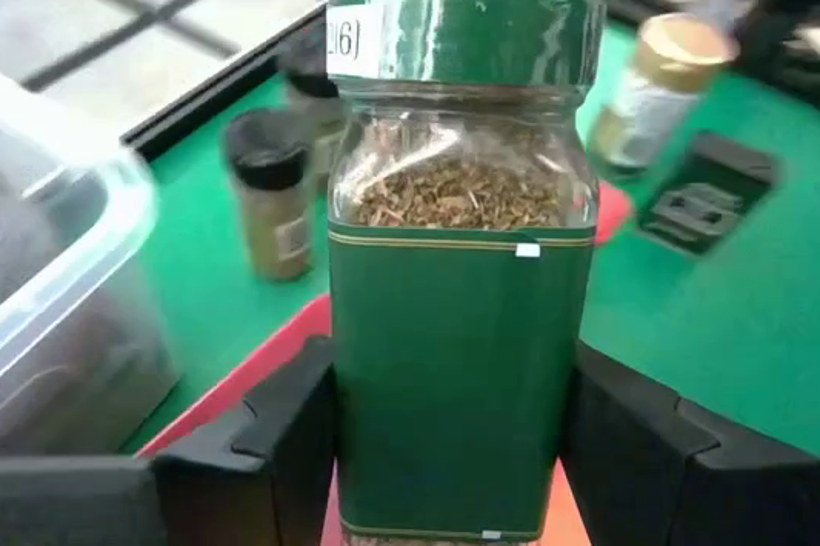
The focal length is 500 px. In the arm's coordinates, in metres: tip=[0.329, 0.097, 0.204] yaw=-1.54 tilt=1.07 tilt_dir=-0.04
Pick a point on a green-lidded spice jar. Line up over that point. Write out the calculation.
Green-lidded spice jar: at (462, 208)
Going straight down, the gripper lands at: (439, 360)
Error right in the image ≈ -0.005 m (measured in the arm's xy plane; from this camera angle, the point appears right of the landing spot)
Error up in the image ≈ -0.001 m
Image right, in the arm's axes = (cos(yaw), sin(yaw)) = (cos(-1.54), sin(-1.54)) = (0.031, -1.000)
Image up, in the arm's axes = (-sin(yaw), cos(yaw)) = (1.000, 0.031)
Move = error right · image right + error up · image up = -0.005 · (0.031, -1.000) + (-0.001) · (1.000, 0.031) = (-0.001, 0.005) m
New position = tip + move = (0.329, 0.097) + (-0.001, 0.005) = (0.328, 0.102) m
Length of the move = √((-0.001)² + 0.005²) = 0.005 m
Already lined up (within 0.02 m)? 0.005 < 0.02, so yes
